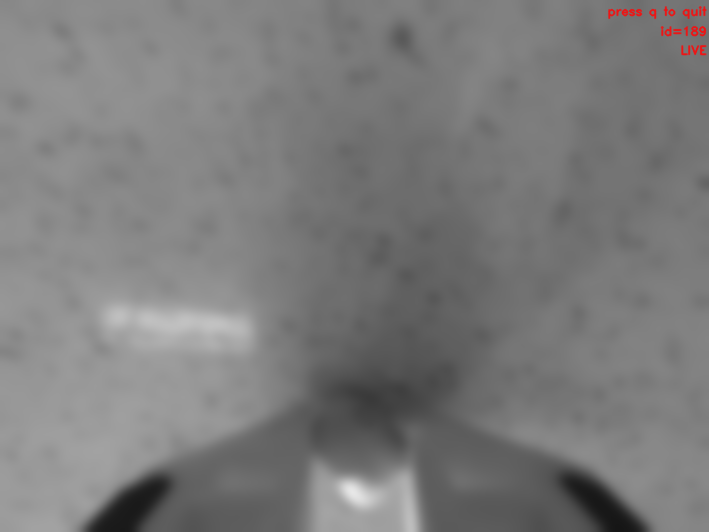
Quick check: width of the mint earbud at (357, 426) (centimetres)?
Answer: 1.6
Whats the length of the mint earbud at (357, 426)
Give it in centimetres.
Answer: 2.2
